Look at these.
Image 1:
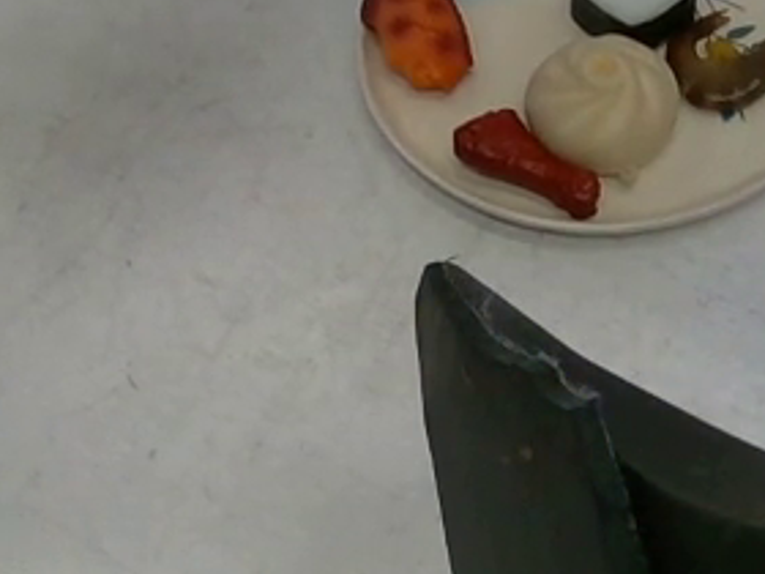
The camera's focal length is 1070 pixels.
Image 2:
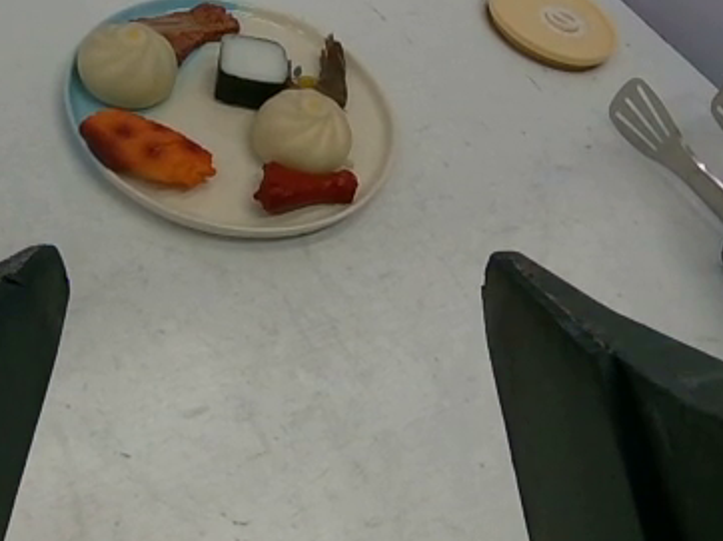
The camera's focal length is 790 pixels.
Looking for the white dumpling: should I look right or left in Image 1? right
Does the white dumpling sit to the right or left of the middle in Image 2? left
